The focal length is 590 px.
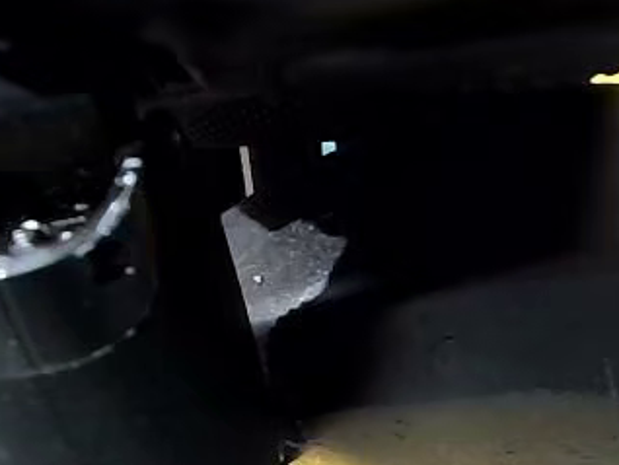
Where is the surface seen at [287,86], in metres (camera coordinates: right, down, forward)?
(-0.003, -0.016, 0.069)

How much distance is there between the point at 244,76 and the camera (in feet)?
0.218

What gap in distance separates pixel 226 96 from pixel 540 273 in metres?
0.043

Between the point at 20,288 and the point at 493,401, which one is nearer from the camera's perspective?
the point at 20,288

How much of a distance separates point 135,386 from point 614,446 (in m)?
0.068

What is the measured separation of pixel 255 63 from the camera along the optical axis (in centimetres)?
6.5

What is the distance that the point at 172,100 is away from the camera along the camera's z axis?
0.218 feet

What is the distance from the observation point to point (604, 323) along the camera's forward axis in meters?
0.074

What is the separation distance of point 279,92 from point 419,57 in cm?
1.6

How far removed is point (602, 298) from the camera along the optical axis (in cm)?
7.3

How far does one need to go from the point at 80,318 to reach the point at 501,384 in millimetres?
54

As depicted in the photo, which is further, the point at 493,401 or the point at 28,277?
the point at 493,401

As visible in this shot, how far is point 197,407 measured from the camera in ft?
0.223

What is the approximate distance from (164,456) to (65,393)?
14 millimetres

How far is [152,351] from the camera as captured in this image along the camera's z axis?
6.2 centimetres

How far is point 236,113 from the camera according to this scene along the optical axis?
0.073m

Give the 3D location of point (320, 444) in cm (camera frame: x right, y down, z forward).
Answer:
(0.2, 3.0, 8.1)

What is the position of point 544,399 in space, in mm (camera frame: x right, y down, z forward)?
(32, 23, 78)

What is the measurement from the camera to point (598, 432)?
82 millimetres
